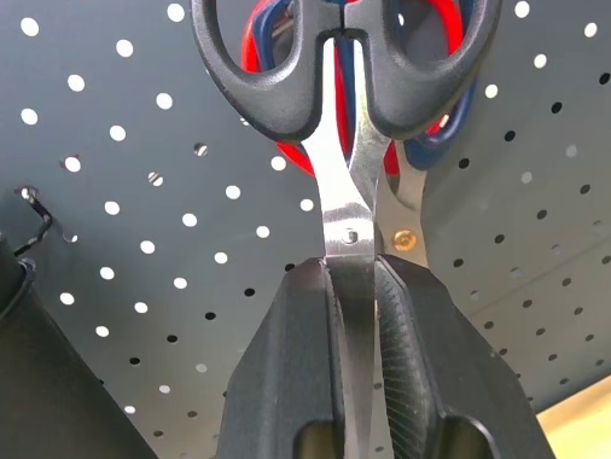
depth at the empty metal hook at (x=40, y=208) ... 20.1 cm
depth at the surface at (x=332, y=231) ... 10.3 cm
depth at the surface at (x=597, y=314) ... 27.2 cm
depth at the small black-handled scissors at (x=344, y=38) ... 9.7 cm
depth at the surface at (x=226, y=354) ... 25.4 cm
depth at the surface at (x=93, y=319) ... 23.2 cm
